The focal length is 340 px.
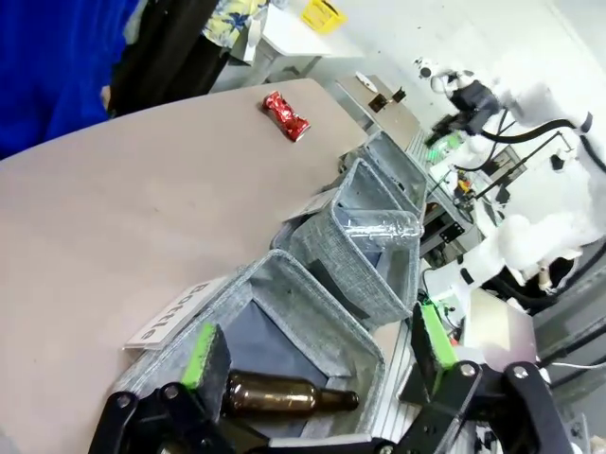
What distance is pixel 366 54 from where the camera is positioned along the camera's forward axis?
10.286 feet

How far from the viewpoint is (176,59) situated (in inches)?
29.09

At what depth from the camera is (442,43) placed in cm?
276.6

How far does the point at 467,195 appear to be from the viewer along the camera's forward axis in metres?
2.145

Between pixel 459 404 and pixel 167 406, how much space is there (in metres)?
0.085

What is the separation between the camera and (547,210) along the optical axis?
2.883 meters

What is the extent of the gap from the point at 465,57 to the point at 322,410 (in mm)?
3369

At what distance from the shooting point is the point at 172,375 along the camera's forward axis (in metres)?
0.315

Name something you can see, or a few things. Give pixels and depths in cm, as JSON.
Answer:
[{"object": "Bottle basket", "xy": [312, 285], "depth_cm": 43.5}, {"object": "brown bottle", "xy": [285, 395], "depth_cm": 33.4}]

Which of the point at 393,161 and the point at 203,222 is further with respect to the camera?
the point at 393,161

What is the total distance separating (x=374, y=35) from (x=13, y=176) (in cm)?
347.7

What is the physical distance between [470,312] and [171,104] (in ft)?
3.607

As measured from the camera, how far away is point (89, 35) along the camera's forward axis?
313 mm

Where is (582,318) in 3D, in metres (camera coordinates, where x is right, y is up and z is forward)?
(2.950, -0.909, 2.681)

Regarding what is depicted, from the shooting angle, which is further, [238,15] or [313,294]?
[238,15]

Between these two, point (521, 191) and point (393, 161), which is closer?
point (393, 161)

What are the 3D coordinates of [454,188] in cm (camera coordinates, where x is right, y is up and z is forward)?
(95.3, 27.3, 200.6)

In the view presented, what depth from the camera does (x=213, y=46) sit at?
810 mm
